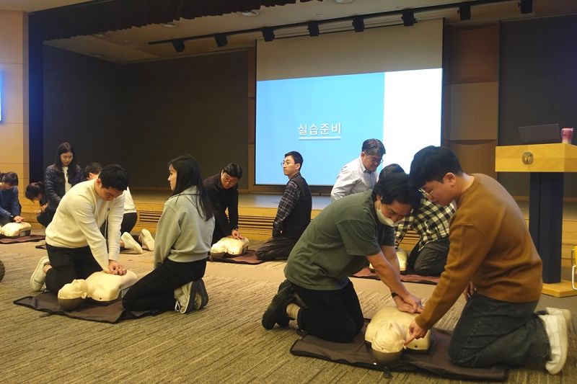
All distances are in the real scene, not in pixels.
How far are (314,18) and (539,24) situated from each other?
324cm

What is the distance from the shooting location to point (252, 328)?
2.36 m

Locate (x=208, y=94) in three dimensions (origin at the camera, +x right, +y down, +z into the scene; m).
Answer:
(-1.59, -1.94, 9.32)

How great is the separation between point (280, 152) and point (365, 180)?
4008 millimetres

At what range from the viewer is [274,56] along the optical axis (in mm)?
7883

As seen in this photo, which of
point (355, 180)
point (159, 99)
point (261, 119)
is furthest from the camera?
point (159, 99)

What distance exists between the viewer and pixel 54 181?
4852 mm

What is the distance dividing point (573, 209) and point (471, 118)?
2135 mm

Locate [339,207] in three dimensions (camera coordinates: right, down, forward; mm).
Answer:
(220, 69, 2029)

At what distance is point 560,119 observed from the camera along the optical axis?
6.67m

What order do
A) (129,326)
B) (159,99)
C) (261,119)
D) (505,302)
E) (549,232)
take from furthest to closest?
(159,99) > (261,119) > (549,232) > (129,326) > (505,302)

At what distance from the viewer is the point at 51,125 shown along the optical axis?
886 cm

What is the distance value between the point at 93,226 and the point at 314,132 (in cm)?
526

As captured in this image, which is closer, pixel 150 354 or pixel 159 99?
pixel 150 354

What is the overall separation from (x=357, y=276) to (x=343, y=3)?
4.31 metres

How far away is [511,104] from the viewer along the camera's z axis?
22.7 feet

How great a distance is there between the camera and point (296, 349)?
6.63ft

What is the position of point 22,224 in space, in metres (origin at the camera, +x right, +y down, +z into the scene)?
(-3.02, 0.37, 5.31)

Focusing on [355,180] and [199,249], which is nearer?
[199,249]

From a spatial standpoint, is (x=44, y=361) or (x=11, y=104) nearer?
(x=44, y=361)

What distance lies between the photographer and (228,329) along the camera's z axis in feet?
7.69

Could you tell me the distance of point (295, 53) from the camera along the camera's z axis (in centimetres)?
770

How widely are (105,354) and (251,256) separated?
7.85 feet
